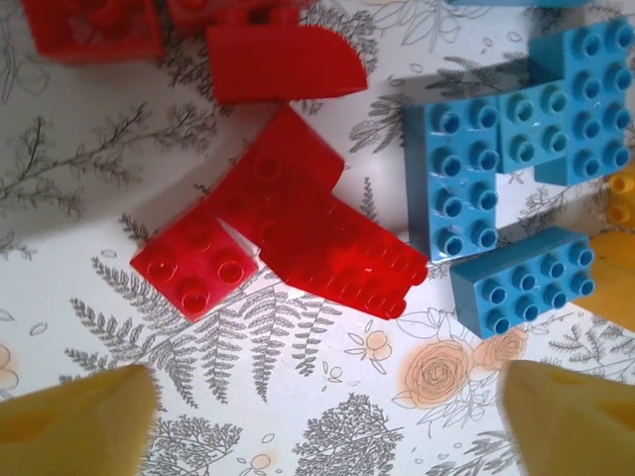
* **measured fingertip distance to the red lego at (75, 32):** 0.117 metres
* **the small blue brick at (503, 288) sideways correction:** right: 0.078 metres
* **the small blue brick at (503, 288) along-axis distance ahead of gripper:** 0.073 metres
